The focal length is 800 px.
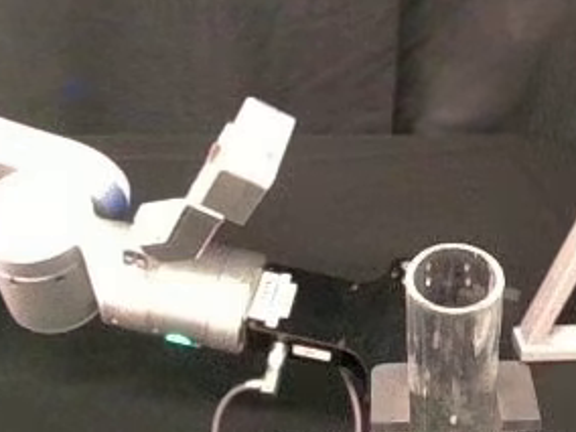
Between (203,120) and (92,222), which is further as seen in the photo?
(203,120)

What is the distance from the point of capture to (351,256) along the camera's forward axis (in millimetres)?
697

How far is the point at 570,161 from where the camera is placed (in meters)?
0.839

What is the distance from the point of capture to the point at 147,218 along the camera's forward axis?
0.427 metres

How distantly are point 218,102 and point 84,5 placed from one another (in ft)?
0.537

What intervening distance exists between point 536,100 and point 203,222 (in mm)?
583

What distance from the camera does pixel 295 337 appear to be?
440 millimetres

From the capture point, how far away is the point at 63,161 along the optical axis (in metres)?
0.467

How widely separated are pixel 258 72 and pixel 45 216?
0.434 metres

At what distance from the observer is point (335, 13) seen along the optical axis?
79.2 centimetres

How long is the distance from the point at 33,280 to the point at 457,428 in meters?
0.323

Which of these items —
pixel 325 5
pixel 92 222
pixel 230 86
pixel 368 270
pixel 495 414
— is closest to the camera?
pixel 495 414

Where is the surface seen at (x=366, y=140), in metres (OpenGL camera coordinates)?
(0.086, 0.082, -0.865)

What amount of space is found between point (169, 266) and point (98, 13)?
0.442 m

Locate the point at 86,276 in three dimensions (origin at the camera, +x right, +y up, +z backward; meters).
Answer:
(-0.108, -0.032, -0.455)

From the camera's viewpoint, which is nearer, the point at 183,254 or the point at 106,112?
the point at 183,254

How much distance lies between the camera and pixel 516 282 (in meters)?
0.666

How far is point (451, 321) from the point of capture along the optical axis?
0.154 m

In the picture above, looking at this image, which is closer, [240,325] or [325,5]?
[240,325]

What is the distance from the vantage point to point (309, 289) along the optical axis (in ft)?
1.499

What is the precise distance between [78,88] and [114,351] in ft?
1.182

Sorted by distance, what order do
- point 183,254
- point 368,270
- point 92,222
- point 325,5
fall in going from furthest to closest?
point 325,5 > point 368,270 > point 92,222 > point 183,254

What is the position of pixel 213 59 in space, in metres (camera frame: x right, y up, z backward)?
(-0.075, 0.161, -0.826)
